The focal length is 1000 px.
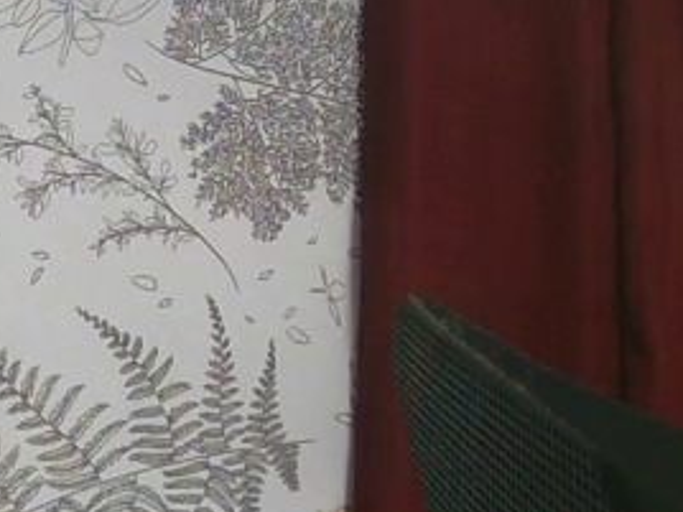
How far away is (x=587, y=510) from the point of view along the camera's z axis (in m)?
0.090

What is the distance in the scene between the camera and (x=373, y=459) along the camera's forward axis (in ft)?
1.109

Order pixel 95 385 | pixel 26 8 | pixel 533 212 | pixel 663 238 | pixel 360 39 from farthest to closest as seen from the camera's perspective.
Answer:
pixel 663 238 > pixel 533 212 > pixel 360 39 > pixel 95 385 > pixel 26 8

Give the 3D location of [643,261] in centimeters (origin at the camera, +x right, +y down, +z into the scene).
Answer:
(11.8, 0.1, 43.1)

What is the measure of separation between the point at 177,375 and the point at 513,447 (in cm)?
19.7

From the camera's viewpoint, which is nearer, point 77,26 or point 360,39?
point 77,26

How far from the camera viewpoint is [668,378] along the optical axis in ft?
1.461

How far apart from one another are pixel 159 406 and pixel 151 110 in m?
0.085

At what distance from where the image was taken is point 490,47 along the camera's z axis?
1.210ft

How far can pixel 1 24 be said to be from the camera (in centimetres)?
24.8

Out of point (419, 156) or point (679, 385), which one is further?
point (679, 385)

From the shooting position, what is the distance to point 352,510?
13.31 inches

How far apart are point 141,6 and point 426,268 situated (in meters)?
0.136

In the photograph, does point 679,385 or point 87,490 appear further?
point 679,385

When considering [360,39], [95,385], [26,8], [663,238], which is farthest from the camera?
[663,238]

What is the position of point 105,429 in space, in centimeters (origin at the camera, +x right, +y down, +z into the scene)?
(-6.6, 4.8, 27.5)

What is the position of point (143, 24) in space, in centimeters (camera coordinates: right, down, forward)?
(-5.6, -6.6, 27.7)

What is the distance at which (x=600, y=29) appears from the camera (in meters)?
0.414

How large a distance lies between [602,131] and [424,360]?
29.9cm

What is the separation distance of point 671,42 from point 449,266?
155 mm

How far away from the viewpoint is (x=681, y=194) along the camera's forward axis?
448 millimetres

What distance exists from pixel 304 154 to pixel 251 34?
0.042 meters

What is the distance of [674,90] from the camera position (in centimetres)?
44.1
